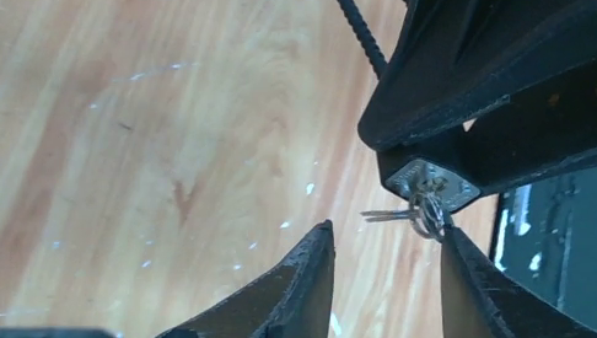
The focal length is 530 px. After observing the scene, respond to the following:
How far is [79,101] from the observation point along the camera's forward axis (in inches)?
11.12

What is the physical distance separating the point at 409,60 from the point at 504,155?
0.043m

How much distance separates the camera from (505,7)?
0.411ft

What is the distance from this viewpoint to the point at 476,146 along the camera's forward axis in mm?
168

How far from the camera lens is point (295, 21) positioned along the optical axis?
0.329 meters

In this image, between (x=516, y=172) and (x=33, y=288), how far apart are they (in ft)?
0.728

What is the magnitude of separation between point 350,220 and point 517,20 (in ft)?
0.700

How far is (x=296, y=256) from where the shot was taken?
0.385 feet

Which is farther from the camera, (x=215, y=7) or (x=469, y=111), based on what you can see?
(x=215, y=7)

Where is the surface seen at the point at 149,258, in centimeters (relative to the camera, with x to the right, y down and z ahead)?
(-7.3, 4.5, 28.2)

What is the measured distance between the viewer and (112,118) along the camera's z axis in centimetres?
28.6

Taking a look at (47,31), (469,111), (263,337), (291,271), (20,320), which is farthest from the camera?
(47,31)

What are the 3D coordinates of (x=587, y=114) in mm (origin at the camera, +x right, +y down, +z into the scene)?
(84, -16, 143)

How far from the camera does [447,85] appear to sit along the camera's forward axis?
13.4 cm

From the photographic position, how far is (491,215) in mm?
359

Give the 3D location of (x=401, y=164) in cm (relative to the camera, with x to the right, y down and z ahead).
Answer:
(2.9, -0.1, 14.8)

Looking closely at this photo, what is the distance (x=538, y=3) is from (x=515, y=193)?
27.8cm

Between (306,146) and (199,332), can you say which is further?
(306,146)

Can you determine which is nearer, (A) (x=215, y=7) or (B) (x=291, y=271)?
(B) (x=291, y=271)

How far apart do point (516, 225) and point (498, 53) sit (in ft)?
0.900

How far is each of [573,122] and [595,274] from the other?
296 millimetres

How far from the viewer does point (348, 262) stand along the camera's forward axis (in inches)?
12.48

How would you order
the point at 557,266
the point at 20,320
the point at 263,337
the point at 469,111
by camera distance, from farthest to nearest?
the point at 557,266
the point at 20,320
the point at 469,111
the point at 263,337
